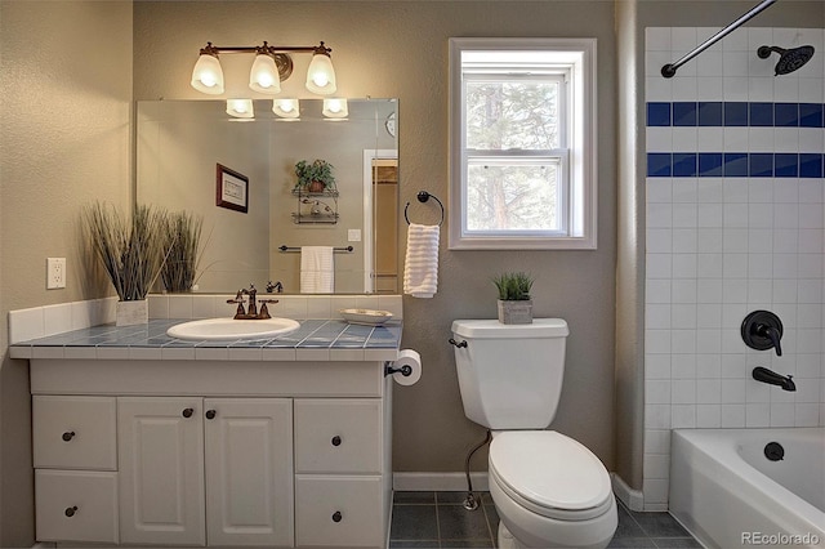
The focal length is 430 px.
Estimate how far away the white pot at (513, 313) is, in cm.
179.9
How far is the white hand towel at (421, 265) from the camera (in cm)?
186.5
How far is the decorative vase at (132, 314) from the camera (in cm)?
173.6
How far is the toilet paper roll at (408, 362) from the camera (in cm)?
154.4
